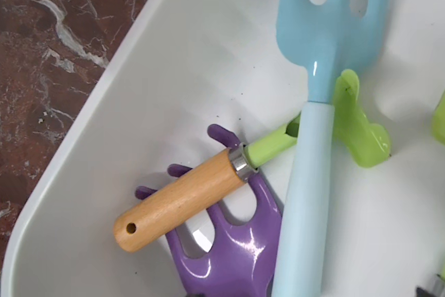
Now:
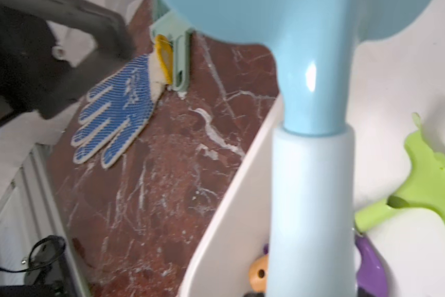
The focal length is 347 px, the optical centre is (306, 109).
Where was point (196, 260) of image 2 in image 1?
[24, 214]
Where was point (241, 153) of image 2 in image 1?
[105, 65]
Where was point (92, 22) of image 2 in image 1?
moved
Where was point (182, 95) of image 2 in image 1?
out of view
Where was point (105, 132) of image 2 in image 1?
out of view
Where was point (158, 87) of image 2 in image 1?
out of view
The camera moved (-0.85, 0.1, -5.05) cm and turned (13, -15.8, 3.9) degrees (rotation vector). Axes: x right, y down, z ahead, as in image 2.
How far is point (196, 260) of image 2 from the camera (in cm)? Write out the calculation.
Match in image 1: (24, 214)
Lens distortion: small, but non-square pixels can throw off triangulation
Depth: about 23.0 cm
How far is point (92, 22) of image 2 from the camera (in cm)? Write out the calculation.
Match in image 1: it moved, so can't triangulate
Depth: about 12.6 cm
